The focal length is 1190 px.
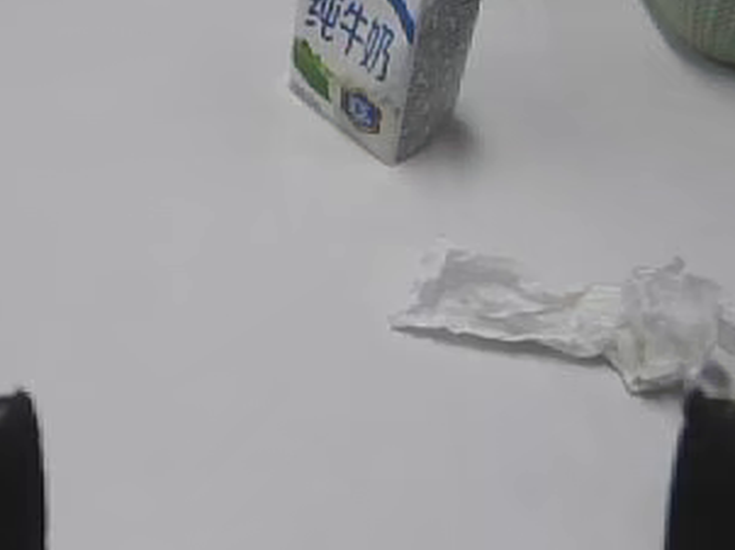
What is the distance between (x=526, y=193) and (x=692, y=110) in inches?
3.64

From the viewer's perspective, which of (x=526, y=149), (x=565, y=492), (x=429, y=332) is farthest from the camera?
(x=526, y=149)

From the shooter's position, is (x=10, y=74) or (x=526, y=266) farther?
(x=10, y=74)

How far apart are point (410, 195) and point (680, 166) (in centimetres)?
11.1

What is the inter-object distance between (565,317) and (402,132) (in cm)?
8.8

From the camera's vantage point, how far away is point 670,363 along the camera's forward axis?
390mm

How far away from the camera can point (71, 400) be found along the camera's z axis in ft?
1.235

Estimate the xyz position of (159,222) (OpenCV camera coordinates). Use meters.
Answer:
(-0.075, -0.019, 0.427)

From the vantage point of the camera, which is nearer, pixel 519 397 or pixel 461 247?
pixel 519 397

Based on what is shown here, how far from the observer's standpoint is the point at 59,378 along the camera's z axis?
0.381 meters

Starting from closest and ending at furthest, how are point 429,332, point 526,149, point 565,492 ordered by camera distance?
1. point 565,492
2. point 429,332
3. point 526,149

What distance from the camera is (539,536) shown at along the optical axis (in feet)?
1.187

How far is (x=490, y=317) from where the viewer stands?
0.404 m

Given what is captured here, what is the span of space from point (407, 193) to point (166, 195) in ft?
0.293

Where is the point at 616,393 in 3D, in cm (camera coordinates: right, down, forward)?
(8.1, 3.8, 39.7)

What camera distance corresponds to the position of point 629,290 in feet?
1.294

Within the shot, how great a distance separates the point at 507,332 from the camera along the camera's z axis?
1.323ft

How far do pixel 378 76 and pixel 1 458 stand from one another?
321mm

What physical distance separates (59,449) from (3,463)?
0.268 m

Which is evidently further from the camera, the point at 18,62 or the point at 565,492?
the point at 18,62

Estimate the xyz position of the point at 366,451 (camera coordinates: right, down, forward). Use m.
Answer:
(-0.001, 0.054, 0.374)

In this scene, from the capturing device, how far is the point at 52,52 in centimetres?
48.2

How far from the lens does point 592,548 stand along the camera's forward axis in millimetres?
361
